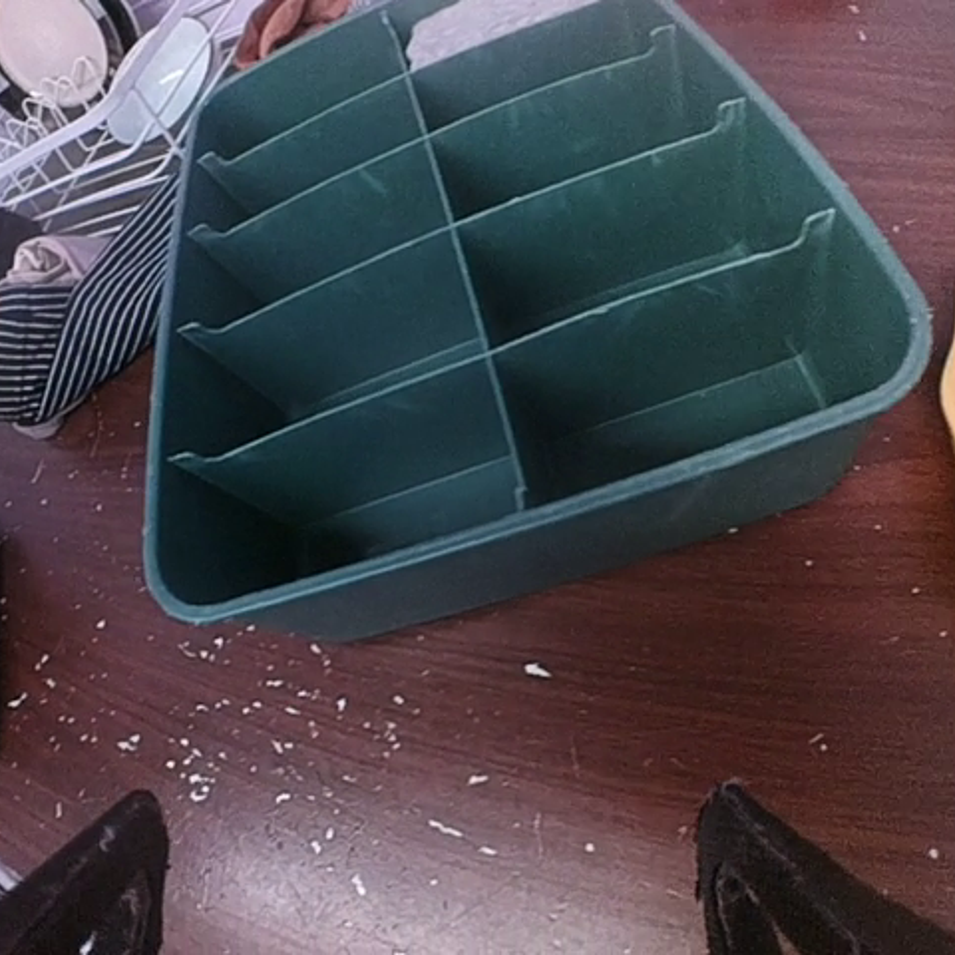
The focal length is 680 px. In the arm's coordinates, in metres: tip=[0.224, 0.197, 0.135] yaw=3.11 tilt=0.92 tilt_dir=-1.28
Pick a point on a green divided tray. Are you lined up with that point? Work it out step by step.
Green divided tray: at (426, 438)
Spot straight below the gripper: (585, 797)
Offset right in the picture: about -0.038 m
Offset up in the picture: about 0.123 m
Picture right, in the arm's axes = (cos(yaw), sin(yaw)) = (cos(3.11), sin(3.11)) = (-1.000, 0.032)
Picture up, in the arm's axes = (-sin(yaw), cos(yaw)) = (-0.032, -1.000)
Move = offset right * picture right + offset up * picture up = -0.038 * (-1.000, 0.032) + 0.123 * (-0.032, -1.000) = (0.034, -0.124) m
Target = tip + move = (0.224, 0.197) + (0.034, -0.124) = (0.258, 0.073) m
Distance to move = sqrt(0.034^2 + (-0.124)^2) = 0.129 m
Lined up (within 0.02 m)? 0.129 >= 0.02, so no
